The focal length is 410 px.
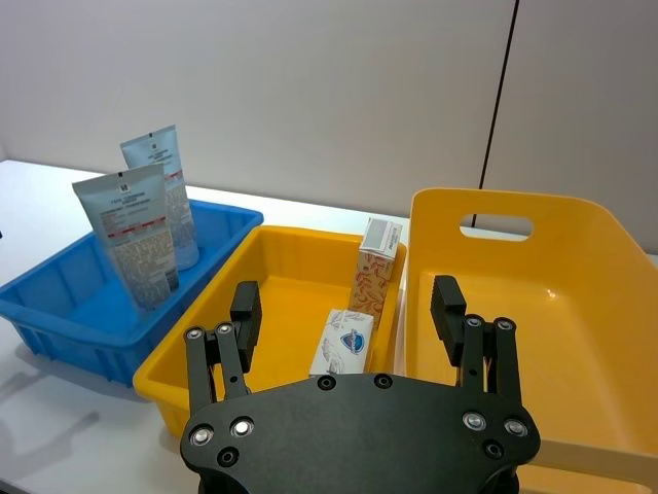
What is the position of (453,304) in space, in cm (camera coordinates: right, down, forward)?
(5.0, 2.4, 16.4)

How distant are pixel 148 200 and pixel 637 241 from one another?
59.9 cm

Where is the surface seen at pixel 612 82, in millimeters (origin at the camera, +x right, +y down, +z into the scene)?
(317, -183, 450)

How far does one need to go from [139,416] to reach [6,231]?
430 mm

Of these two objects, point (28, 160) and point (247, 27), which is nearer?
point (247, 27)

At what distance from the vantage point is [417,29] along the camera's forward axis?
0.48 m

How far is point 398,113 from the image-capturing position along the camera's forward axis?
546mm

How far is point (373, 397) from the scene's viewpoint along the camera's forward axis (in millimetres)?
117

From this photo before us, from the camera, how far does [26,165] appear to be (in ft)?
2.58

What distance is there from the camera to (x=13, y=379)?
15.05 inches

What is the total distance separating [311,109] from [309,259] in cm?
23.5

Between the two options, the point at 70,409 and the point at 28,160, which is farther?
the point at 28,160

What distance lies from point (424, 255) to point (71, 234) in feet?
1.65

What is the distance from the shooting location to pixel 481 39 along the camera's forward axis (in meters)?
0.47

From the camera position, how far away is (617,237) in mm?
387

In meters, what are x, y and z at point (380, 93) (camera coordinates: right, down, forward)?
(0.066, -0.202, 0.535)

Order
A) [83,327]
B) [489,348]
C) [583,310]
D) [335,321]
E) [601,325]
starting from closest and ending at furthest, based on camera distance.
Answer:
[489,348]
[335,321]
[83,327]
[601,325]
[583,310]

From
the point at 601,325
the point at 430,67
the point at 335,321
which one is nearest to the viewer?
the point at 335,321

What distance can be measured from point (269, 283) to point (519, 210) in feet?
0.97

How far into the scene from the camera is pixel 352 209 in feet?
2.15

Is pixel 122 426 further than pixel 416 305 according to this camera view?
No

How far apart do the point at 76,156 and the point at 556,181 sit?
0.82m

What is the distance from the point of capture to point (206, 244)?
0.54 meters
